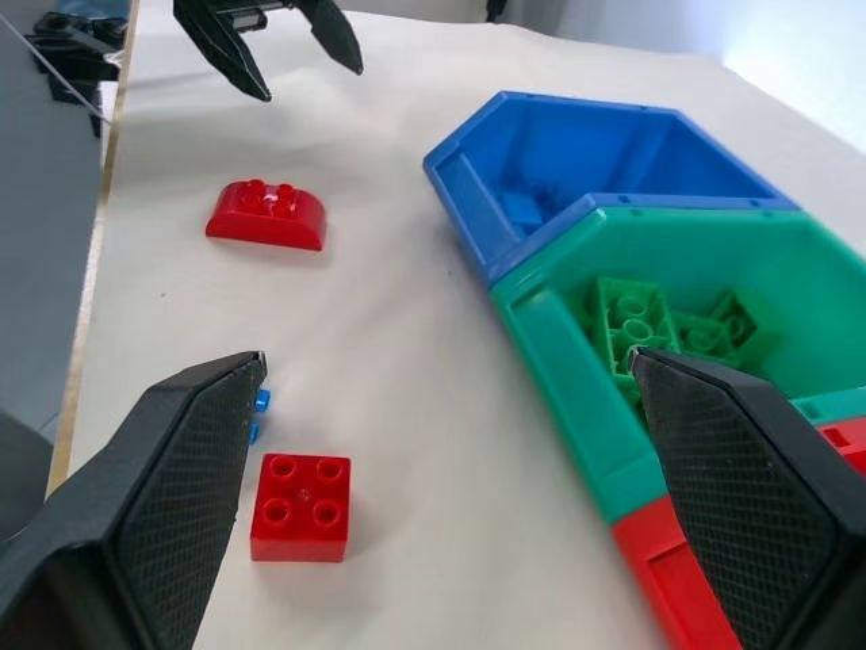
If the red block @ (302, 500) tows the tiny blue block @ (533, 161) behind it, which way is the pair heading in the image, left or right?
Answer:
left
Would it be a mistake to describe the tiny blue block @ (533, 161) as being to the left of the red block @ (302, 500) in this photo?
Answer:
yes
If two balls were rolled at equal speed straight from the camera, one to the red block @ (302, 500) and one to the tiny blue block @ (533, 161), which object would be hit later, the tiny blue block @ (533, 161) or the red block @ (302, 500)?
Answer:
the tiny blue block
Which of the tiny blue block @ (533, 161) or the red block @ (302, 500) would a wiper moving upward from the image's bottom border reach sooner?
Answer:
the red block
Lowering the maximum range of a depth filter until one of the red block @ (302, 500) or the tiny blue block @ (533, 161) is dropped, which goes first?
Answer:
the tiny blue block
